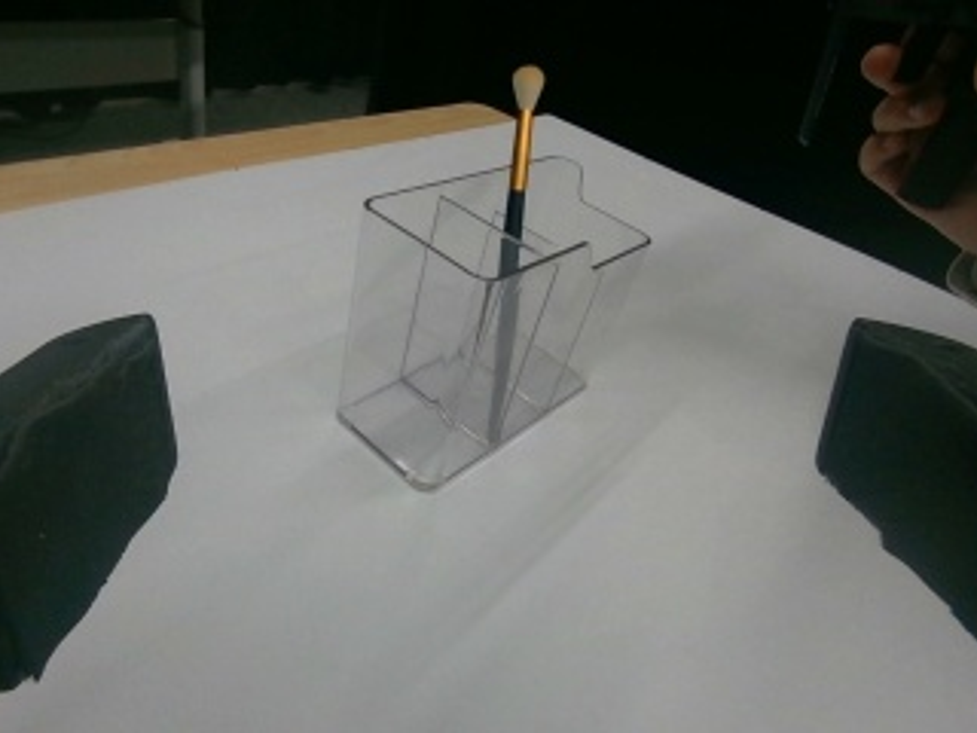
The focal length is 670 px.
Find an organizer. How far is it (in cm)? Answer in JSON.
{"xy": [477, 328], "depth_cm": 21.9}
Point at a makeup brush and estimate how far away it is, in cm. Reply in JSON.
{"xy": [526, 80], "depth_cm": 28.2}
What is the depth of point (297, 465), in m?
0.266
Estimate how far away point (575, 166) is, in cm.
31.4
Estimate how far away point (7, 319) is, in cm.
29.8
